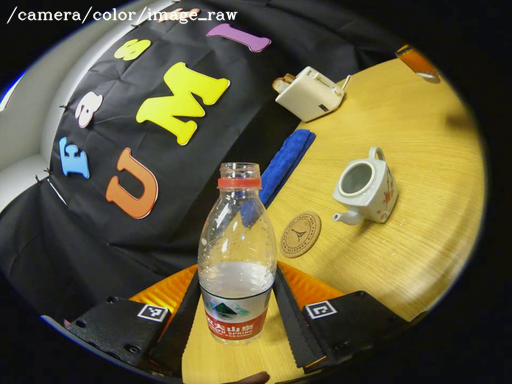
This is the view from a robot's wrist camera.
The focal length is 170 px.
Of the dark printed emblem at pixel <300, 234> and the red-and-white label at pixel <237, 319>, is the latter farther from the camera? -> No
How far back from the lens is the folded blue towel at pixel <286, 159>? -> Estimated at 44.8cm.
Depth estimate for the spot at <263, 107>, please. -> Close to 55.0cm.
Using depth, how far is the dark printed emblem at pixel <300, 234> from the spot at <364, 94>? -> Estimated: 45.5cm.
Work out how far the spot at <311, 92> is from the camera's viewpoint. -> Depth: 36.7cm.
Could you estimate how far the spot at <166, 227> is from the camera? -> The spot at <166, 227> sits about 60.4cm away.
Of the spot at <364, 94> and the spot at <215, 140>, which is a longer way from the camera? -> The spot at <215, 140> is farther.
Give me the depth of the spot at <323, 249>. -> 20.3cm or so.
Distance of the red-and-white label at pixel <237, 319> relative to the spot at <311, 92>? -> Somewhere around 51.7cm.
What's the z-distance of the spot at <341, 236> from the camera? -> I'd say 19.3cm.
